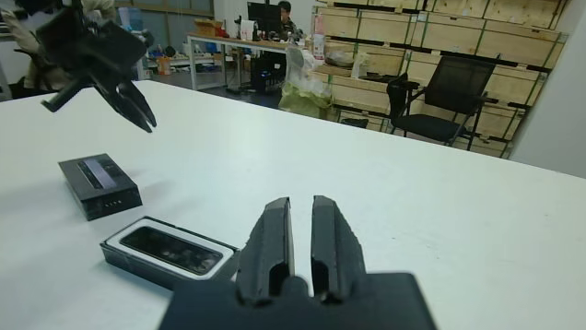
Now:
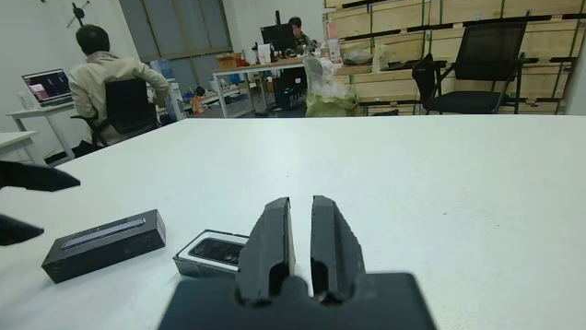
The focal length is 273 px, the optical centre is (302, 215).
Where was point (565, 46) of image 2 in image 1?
[523, 94]
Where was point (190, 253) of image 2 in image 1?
[121, 241]
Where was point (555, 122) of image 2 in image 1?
[505, 165]
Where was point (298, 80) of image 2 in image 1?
[277, 66]
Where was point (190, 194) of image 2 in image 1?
[135, 167]
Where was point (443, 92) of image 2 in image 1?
[411, 112]
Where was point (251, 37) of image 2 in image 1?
[235, 9]
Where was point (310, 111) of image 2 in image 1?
[284, 101]
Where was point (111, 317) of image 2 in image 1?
[13, 304]
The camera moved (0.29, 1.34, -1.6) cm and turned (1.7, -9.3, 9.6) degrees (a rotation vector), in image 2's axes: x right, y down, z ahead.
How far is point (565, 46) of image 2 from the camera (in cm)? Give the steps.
In image 1: (523, 94)
Lens distortion: too large to triangulate
Depth ≈ 185.0 cm
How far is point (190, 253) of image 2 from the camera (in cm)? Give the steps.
In image 1: (121, 241)
Lens distortion: small
Without the rotation = (121, 241) rotated by (-1.7, 9.3, -9.6) degrees = (185, 271)
Disparity in y = 271 - 253 = 18 px
Pixels from centre = 271 - 215 = 56 px
Depth = (focal length * move down - pixels from centre * move ahead) / disparity = (273 * 1.34 - 56 * (-1.6)) / 18 = (365.82 - (-89.6)) / 18 = 455.42 / 18 = 25.3 cm
